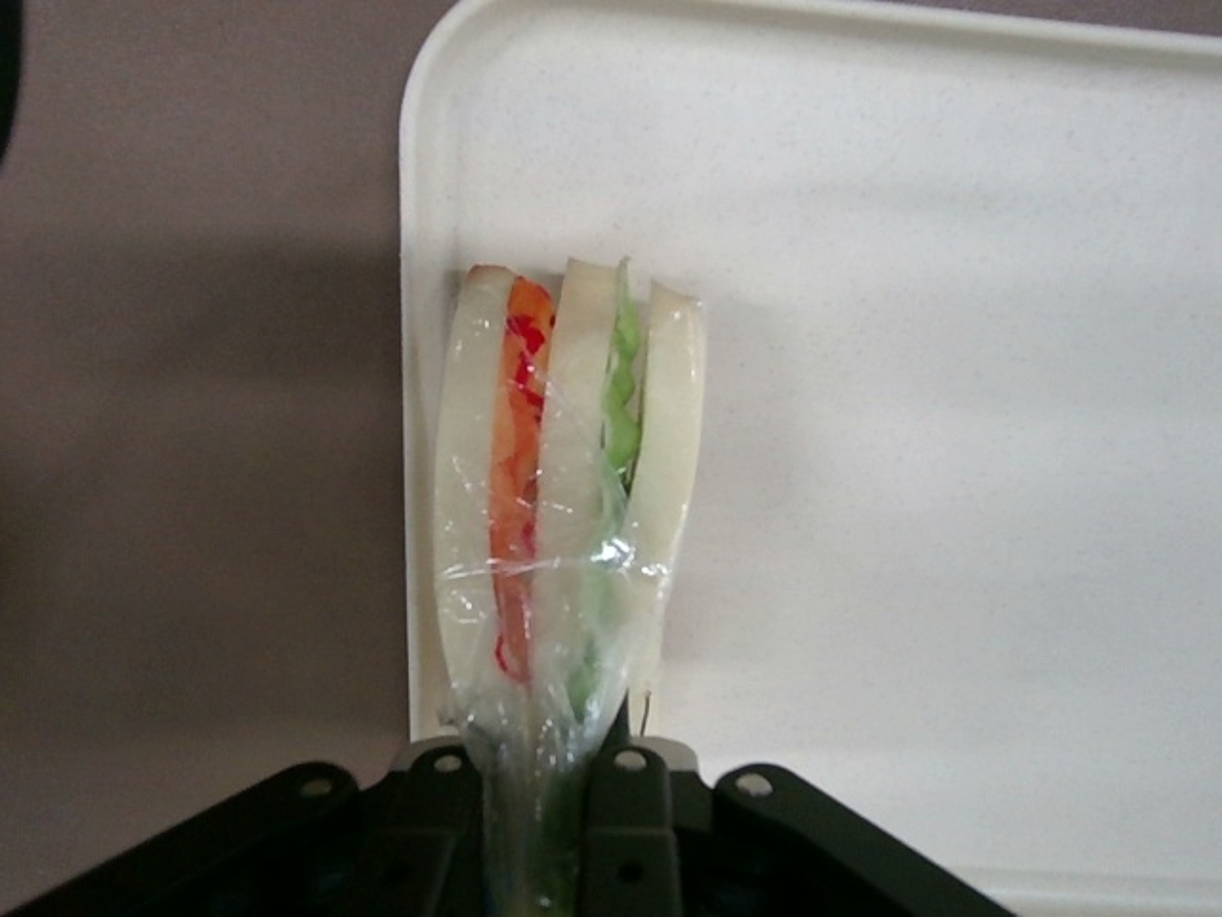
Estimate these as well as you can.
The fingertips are 5.3 cm off the work surface.
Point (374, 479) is 0.0 cm above the work surface.
